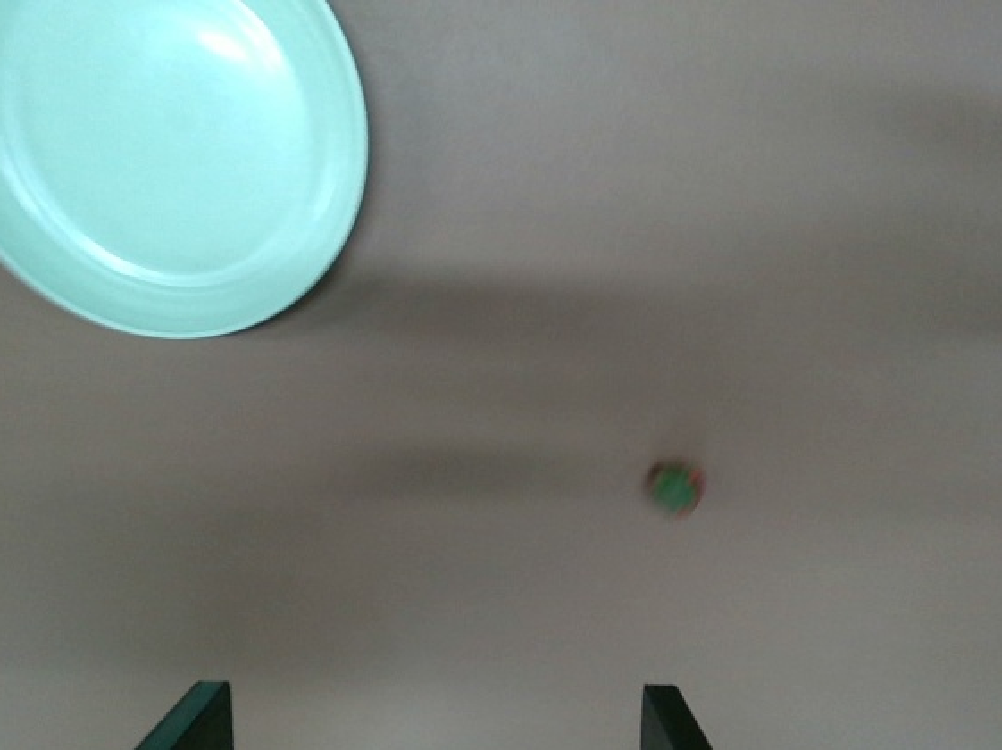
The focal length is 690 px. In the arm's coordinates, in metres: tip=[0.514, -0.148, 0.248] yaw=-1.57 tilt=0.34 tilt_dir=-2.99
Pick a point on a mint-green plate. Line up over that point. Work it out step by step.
Mint-green plate: pixel (152, 156)
Going straight down, the gripper lands at: (438, 365)
Offset right in the picture: about -0.136 m
Offset up in the picture: about 0.114 m
Picture right, in the arm's axes = (cos(yaw), sin(yaw)) = (cos(-1.57), sin(-1.57)) = (0.001, -1.000)
Picture up, in the arm's axes = (-sin(yaw), cos(yaw)) = (1.000, 0.001)
Move = offset right * picture right + offset up * picture up = -0.136 * (0.001, -1.000) + 0.114 * (1.000, 0.001) = (0.114, 0.136) m
New position = tip + move = (0.514, -0.148) + (0.114, 0.136) = (0.628, -0.012) m
Distance to move = sqrt(0.114^2 + 0.136^2) = 0.177 m
Lined up already (within 0.02 m)? 0.177 >= 0.02, so no
